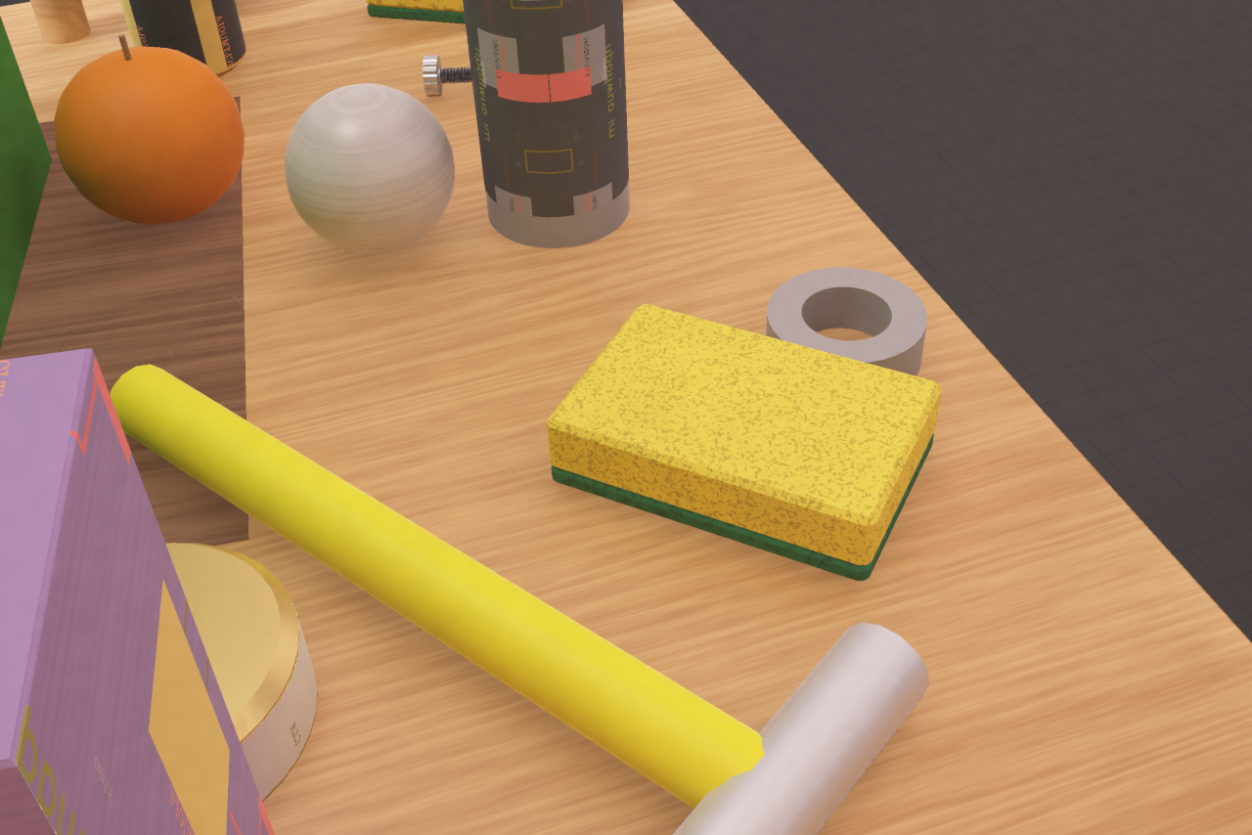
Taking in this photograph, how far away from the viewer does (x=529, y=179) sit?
0.53m

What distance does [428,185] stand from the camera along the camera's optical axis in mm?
518

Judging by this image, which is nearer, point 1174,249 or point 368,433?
point 368,433

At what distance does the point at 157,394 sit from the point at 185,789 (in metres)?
0.23

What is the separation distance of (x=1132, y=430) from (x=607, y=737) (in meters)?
1.48

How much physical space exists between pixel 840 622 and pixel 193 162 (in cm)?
31.9

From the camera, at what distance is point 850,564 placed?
0.41m

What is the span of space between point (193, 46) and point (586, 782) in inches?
17.74

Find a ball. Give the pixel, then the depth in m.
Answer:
[369,168], 0.504 m

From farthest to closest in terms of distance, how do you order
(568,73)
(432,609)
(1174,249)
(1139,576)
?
(1174,249) > (568,73) > (1139,576) > (432,609)

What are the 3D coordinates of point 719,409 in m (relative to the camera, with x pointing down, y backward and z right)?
(-0.003, -0.431, 0.030)

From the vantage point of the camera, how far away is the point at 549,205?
1.761 feet

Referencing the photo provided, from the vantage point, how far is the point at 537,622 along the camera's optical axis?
1.209 feet

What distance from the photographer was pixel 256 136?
0.63 m

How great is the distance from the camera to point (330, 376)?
49.2 centimetres

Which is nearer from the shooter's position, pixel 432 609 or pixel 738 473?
pixel 432 609

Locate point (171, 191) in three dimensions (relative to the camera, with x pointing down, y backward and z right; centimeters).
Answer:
(-9.1, -54.0, -18.2)

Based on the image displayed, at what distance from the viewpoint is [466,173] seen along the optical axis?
59.7cm
